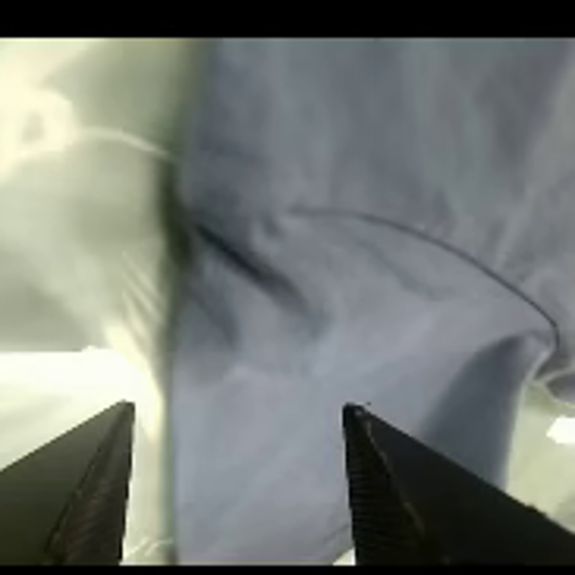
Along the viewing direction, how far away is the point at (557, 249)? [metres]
about 0.303 metres
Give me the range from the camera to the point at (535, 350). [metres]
about 0.330 metres
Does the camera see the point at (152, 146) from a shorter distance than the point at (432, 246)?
yes
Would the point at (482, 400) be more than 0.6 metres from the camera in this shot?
no
